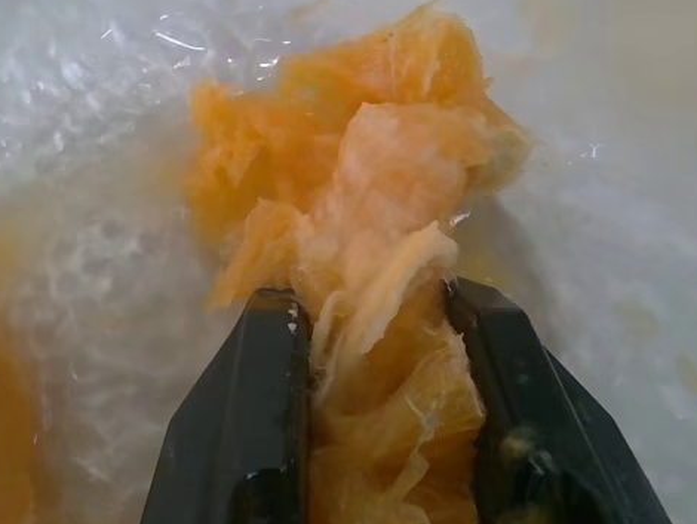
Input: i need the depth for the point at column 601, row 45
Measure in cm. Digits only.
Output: 13.6
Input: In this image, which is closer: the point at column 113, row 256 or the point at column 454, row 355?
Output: point at column 454, row 355
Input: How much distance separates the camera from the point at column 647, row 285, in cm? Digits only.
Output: 12.0
